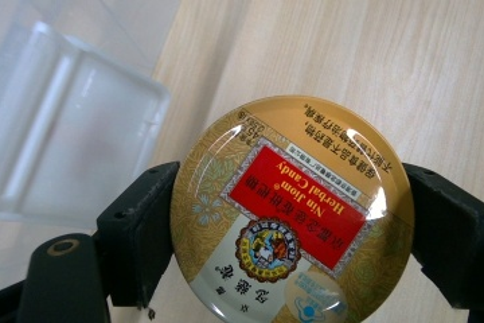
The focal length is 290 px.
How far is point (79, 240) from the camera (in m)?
0.066
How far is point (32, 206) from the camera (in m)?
0.105
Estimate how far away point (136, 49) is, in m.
0.198
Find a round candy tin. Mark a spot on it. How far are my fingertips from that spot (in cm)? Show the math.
Where the fingertips would meet: at (285, 181), depth ≈ 11.4 cm
Round candy tin: at (293, 203), depth ≈ 7.9 cm
Forward = object depth - fingertip depth = 7.9 - 11.4 = -3.5 cm
Right of the fingertips ≈ -0.1 cm
Down from the fingertips ≈ 0.4 cm
Straight-line distance = √(forward² + right² + down²) = √((-3.5)² + (-0.1)² + 0.4²) = 3.5 cm
